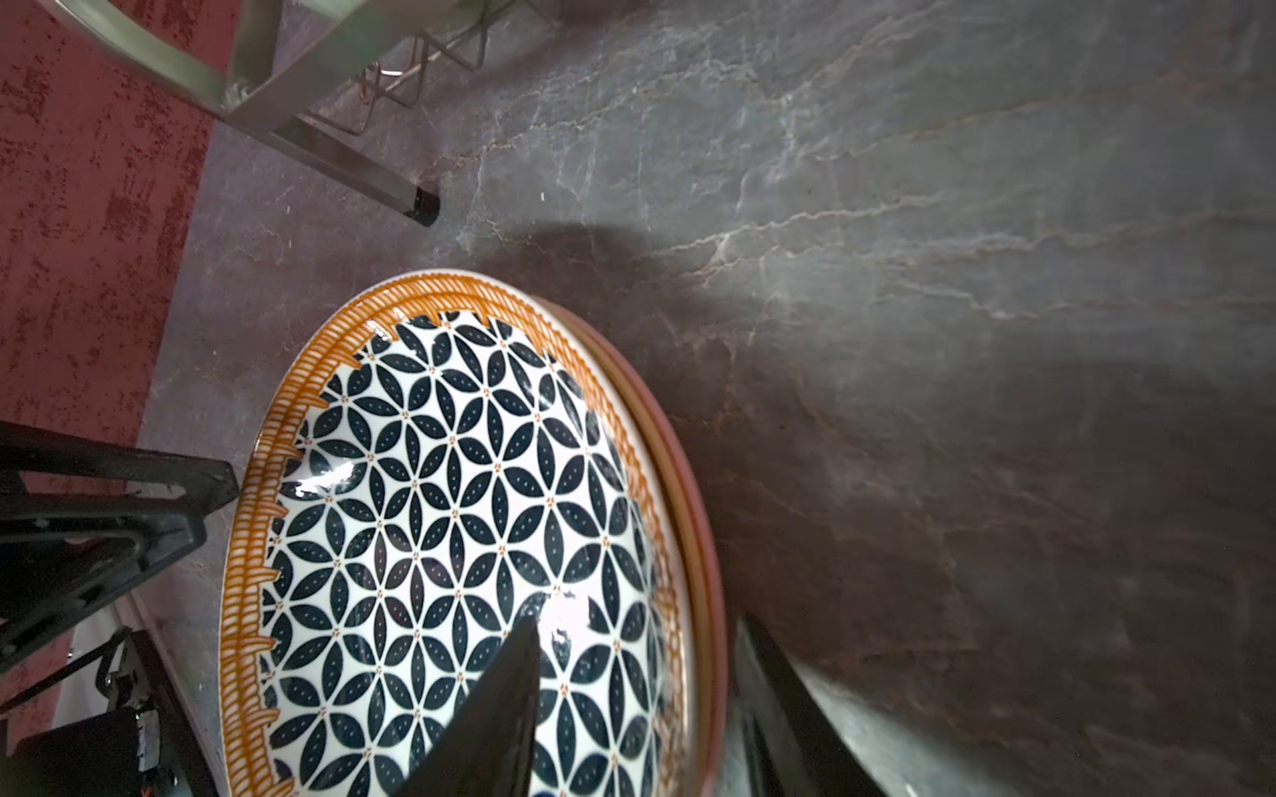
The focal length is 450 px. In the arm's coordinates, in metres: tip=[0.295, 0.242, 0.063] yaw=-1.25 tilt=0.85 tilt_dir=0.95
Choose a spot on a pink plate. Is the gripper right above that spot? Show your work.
Pink plate: at (712, 572)
Where the gripper would land: (653, 628)
Offset right in the image: about 0.012 m
Offset up in the image: about 0.011 m
Image right, in the arm's axes = (cos(yaw), sin(yaw)) = (cos(-1.25), sin(-1.25)) = (0.315, -0.949)
Image up, in the arm's axes = (-sin(yaw), cos(yaw)) = (0.949, 0.315)
Move = offset right * image right + offset up * image up = 0.012 * (0.315, -0.949) + 0.011 * (0.949, 0.315) = (0.014, -0.008) m
Target = tip + move = (0.295, 0.242) + (0.014, -0.008) = (0.309, 0.234) m
Distance to move = sqrt(0.014^2 + (-0.008)^2) = 0.016 m
Lined up (within 0.02 m)? 0.016 < 0.02, so yes
